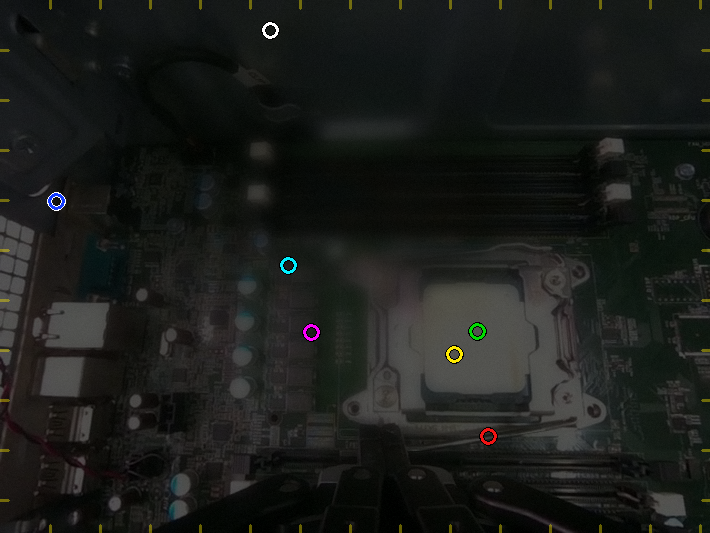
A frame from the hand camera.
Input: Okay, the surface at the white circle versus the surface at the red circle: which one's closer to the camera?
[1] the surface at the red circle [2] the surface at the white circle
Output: 2
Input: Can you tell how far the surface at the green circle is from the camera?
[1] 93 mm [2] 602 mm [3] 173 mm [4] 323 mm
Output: 3
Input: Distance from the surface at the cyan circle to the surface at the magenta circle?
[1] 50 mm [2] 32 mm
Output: 2
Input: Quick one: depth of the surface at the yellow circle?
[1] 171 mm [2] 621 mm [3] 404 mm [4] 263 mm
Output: 1
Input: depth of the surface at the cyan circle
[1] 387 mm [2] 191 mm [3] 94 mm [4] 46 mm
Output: 2
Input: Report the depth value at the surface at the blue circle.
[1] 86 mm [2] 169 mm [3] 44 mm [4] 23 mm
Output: 2
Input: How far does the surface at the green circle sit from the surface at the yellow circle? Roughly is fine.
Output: 13 mm.
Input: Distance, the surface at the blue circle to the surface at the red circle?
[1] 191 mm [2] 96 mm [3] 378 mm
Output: 1
